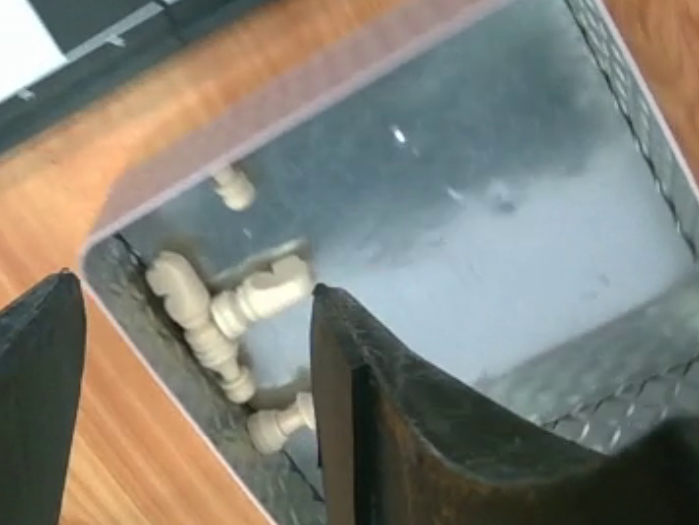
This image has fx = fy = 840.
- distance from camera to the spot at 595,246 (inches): 12.4
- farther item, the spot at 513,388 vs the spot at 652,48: spot at 513,388
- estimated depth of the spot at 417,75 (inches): 11.1
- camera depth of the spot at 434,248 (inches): 12.3
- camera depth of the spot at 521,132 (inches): 11.5
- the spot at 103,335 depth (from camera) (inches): 12.7
